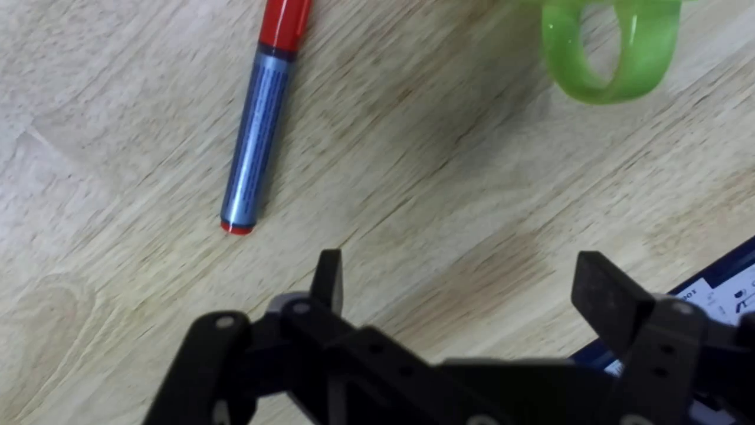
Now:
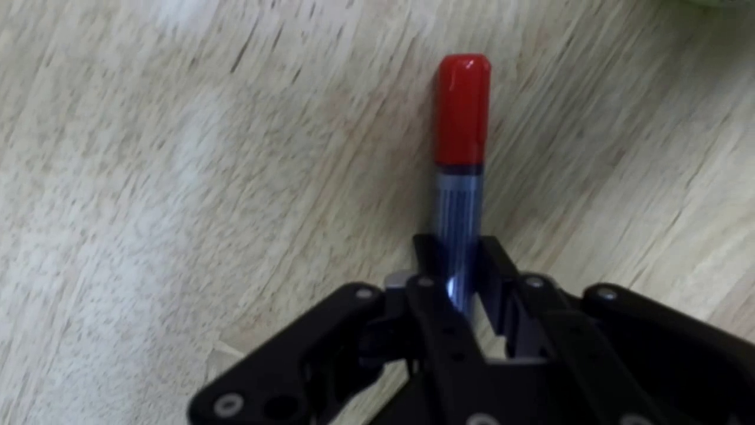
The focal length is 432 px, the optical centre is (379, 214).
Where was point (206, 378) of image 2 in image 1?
[14, 154]
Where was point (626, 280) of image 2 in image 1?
[393, 203]
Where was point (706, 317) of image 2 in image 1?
[454, 259]
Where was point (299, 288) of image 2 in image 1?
[110, 105]
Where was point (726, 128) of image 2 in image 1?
[498, 104]
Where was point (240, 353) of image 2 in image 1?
[49, 143]
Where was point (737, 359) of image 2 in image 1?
on the gripper
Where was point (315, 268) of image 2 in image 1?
[128, 92]
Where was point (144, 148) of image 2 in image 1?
out of view
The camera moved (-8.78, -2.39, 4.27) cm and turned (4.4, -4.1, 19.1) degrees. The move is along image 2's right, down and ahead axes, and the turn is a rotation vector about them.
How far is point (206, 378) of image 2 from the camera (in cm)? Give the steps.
Same point in image 1: (14, 154)
Lens distortion: small
Corrected for the turn = (14, 154) rotated by (-4.4, 4.1, -19.1) degrees = (68, 300)
Shift in x = 68 - 206 = -138 px
Pixels from centre = 68 - 379 = -311 px
Depth = (focal length * move right - pixels from centre * move ahead) / shift = (432 * (-8.78) - (-311) * 4.27) / (-138) = (-3792.96 - (-1327.97)) / (-138) = -2464.99 / (-138) = 17.9 cm
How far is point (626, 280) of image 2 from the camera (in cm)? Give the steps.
Same point in image 1: (393, 203)
Lens distortion: small
Corrected for the turn = (393, 203) rotated by (-4.4, 4.1, -19.1) degrees = (425, 226)
Shift in x = 425 - 626 = -201 px
Pixels from centre = 425 - 379 = 46 px
Depth = (focal length * move right - pixels from centre * move ahead) / shift = (432 * (-8.78) - 46 * 4.27) / (-201) = (-3792.96 - 196.42) / (-201) = -3989.38 / (-201) = 19.8 cm
